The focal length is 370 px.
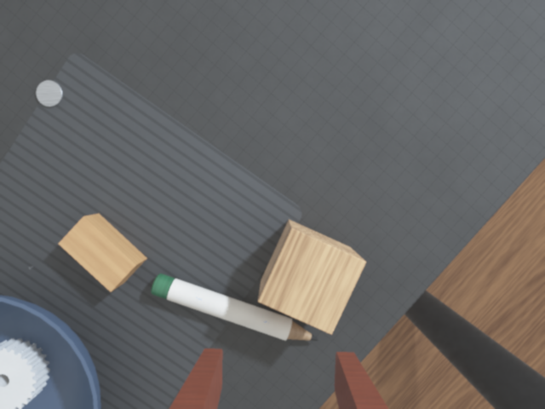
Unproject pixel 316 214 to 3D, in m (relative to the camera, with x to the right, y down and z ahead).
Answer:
(0.036, 0.008, 0.297)

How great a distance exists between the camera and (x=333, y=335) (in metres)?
0.304

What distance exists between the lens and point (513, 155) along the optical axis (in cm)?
29.3

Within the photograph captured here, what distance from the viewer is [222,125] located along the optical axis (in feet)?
0.962

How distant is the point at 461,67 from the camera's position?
0.289 m

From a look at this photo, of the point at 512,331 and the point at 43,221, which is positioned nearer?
the point at 43,221

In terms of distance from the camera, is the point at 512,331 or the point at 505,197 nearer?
the point at 505,197

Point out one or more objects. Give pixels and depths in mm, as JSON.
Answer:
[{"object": "gear", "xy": [20, 372], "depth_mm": 285}, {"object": "bowl", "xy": [59, 354], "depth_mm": 302}, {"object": "coin", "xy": [49, 93], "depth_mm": 290}, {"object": "block", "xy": [310, 277], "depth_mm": 245}, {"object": "marker", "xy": [228, 308], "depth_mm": 286}]

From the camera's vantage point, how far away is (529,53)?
0.287m

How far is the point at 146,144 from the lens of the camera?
0.294 m

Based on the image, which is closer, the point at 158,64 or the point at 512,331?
the point at 158,64

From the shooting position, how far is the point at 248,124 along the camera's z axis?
29.3 centimetres

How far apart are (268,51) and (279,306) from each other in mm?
194

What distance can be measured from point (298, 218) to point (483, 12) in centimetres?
21.6

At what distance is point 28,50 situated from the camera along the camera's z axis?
29.1 centimetres

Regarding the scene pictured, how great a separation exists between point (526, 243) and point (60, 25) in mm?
1321

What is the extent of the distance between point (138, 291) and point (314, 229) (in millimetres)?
154

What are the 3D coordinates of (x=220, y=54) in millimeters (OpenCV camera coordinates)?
(-41, -119, 290)
